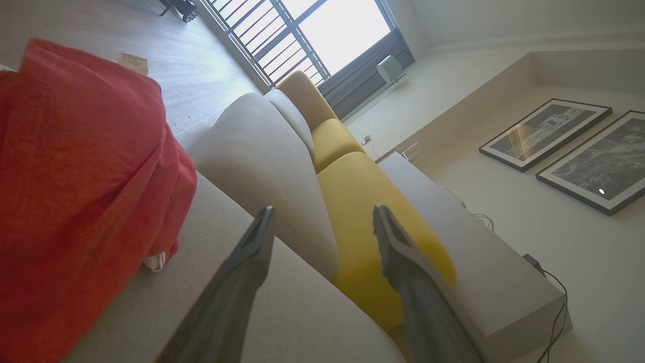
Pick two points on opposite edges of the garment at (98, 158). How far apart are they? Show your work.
Actual size ≈ 20.6 cm
Edge pixels: (98, 57), (98, 317)
Size in the image = 317 - 57 = 260 px
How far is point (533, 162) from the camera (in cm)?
131.5
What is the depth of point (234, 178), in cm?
65.0
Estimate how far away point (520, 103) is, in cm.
174.6
